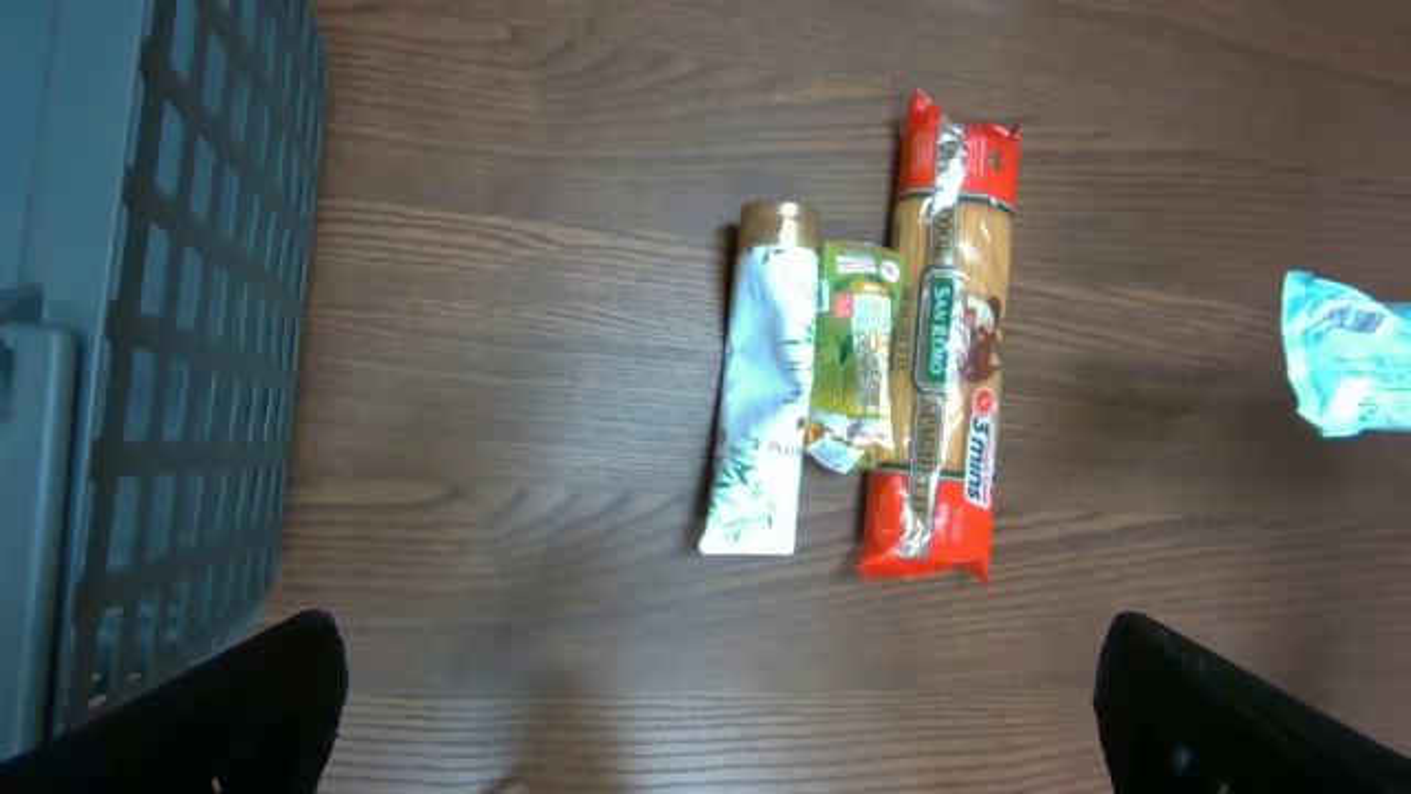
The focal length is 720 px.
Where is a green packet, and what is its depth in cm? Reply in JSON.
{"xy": [849, 442], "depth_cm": 42.8}
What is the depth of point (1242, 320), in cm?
54.7
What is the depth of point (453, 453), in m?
0.420
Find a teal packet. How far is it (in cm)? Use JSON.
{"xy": [1345, 329], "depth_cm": 33.2}
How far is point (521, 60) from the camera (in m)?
0.446
